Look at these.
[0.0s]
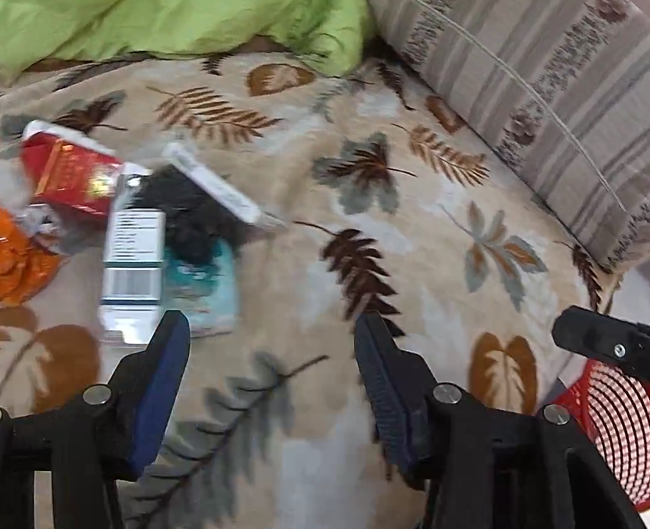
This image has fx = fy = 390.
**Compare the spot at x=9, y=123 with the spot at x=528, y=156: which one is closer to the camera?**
Going with the spot at x=9, y=123.

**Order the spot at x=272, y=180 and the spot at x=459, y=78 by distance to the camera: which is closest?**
the spot at x=272, y=180

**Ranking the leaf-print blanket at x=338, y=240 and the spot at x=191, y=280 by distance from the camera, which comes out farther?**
The leaf-print blanket at x=338, y=240 lies farther out.

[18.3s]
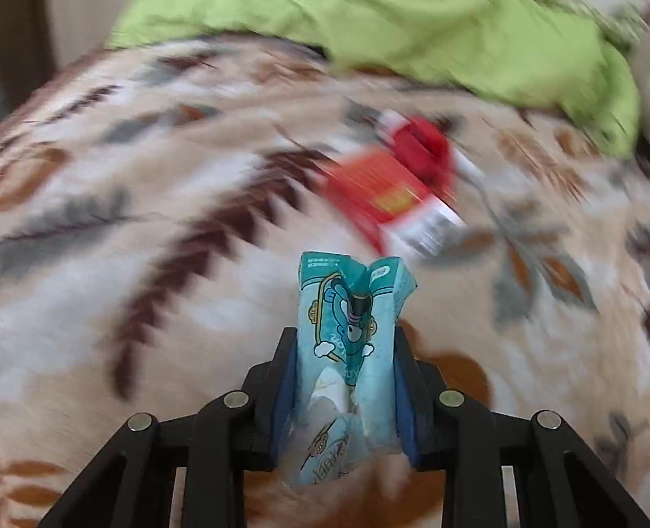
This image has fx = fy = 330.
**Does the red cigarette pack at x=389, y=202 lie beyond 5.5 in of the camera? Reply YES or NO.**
YES

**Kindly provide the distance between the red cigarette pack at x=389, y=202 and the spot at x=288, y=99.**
Looks like 7.7 in.

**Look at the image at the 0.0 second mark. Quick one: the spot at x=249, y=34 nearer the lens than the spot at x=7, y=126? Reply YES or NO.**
NO

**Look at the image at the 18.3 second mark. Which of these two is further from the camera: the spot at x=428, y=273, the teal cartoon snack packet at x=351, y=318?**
The spot at x=428, y=273, it's more distant.

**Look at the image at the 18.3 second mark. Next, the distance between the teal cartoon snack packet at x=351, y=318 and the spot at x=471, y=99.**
That's roughly 18.5 in.

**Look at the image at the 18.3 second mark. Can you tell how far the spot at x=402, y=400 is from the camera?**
Around 3.4 in.

